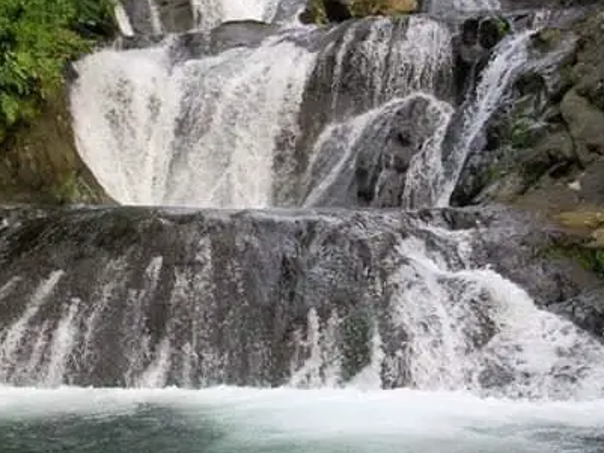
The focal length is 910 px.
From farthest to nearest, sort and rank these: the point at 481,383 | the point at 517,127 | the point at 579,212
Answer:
1. the point at 517,127
2. the point at 579,212
3. the point at 481,383

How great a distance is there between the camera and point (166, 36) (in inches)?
611

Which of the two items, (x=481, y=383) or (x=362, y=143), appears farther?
(x=362, y=143)

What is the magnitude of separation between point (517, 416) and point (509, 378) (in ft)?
2.54

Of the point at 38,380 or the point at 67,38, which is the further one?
the point at 67,38

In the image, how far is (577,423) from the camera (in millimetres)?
6620

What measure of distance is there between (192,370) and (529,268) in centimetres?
328

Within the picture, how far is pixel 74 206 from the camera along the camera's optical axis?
1053cm

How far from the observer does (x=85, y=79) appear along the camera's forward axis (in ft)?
46.1

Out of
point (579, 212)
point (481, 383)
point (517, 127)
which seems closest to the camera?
point (481, 383)

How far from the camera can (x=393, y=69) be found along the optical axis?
13830mm

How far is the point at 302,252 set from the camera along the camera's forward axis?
29.0ft

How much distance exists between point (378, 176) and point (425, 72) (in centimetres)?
216

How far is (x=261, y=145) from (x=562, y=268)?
6203mm

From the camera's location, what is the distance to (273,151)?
13.8 m

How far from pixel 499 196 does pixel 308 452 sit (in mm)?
5544

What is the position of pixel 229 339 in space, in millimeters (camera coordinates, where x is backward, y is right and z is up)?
(-7995, -632, -981)

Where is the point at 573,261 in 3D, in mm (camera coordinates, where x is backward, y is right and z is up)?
(-8767, 2503, -313)

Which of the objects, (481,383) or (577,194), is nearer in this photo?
(481,383)

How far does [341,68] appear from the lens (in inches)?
551

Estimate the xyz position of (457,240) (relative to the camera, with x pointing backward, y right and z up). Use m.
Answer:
(-9.03, 1.49, -0.13)

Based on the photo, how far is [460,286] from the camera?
8482 mm

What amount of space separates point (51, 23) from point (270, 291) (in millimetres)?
6098
